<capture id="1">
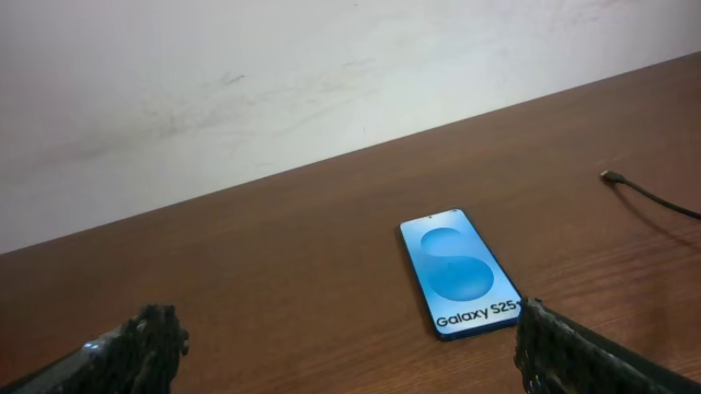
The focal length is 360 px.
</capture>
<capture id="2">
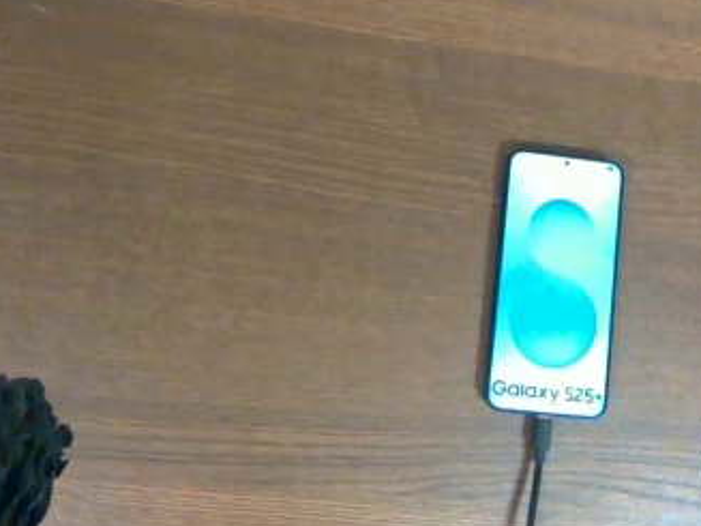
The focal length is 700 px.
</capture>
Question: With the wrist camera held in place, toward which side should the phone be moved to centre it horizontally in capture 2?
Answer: left

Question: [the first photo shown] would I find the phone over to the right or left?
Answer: right

